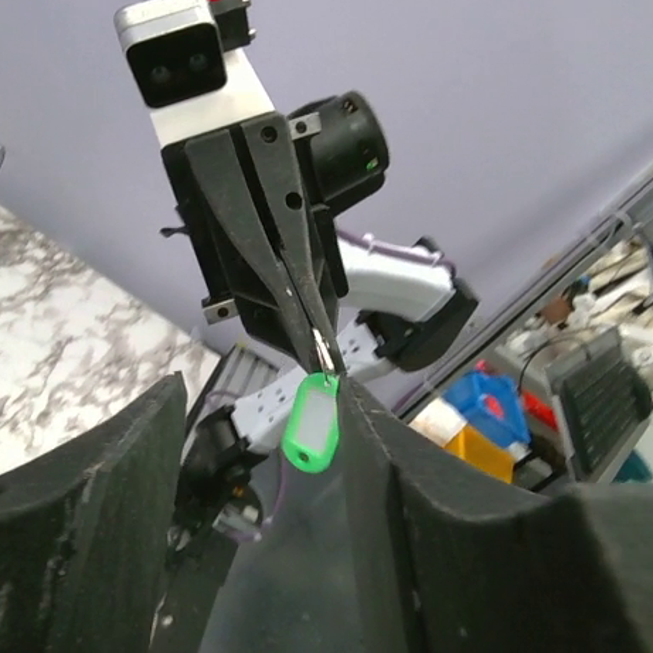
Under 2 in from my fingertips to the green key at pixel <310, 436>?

No.

